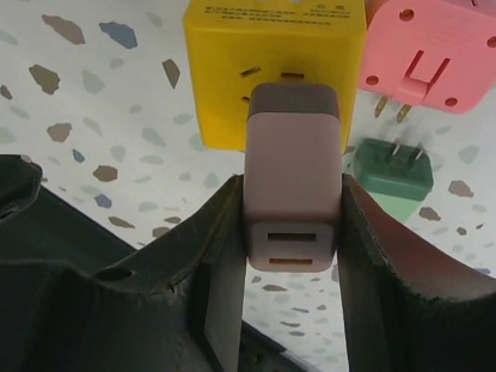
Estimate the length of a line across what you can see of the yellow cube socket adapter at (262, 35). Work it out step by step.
Real span ~ 5.7 cm
Edge pixels: (185, 36), (365, 34)
Apparent span = sqrt((365 - 185)**2 + (36 - 34)**2) = 180 px
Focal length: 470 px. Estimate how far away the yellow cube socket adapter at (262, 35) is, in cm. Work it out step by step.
Distance = focal length * real span / apparent span = 470 * 5.7 / 180 = 14.9 cm
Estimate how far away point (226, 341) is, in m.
0.093
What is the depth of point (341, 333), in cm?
45.2
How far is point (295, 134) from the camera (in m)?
0.129
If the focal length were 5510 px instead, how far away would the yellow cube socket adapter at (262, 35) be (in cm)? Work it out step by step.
Distance = focal length * real span / apparent span = 5510 * 5.7 / 180 = 174.5 cm
